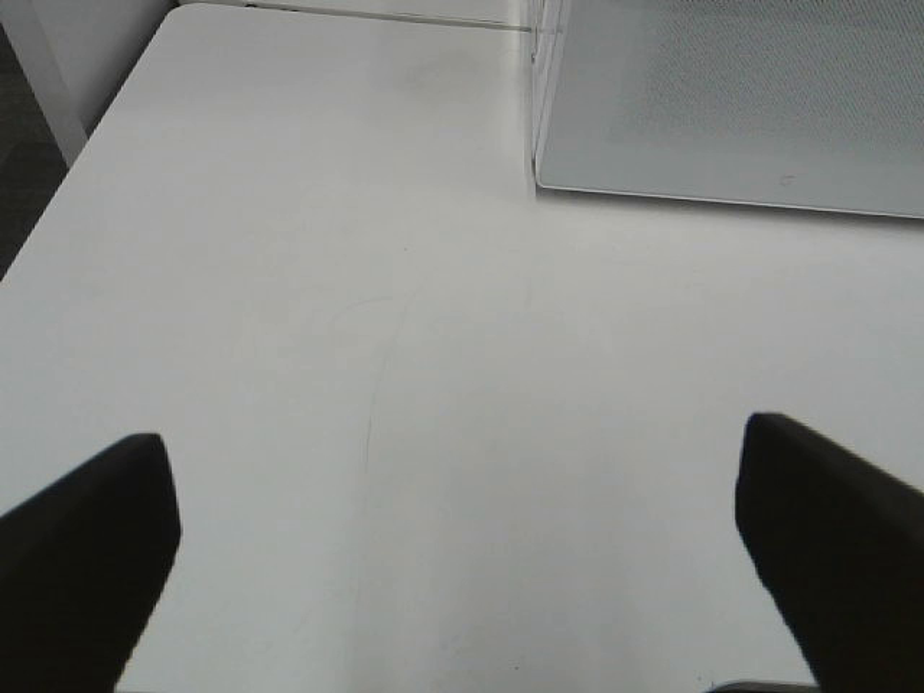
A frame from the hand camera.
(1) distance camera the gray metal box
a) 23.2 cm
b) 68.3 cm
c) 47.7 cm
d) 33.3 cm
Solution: c
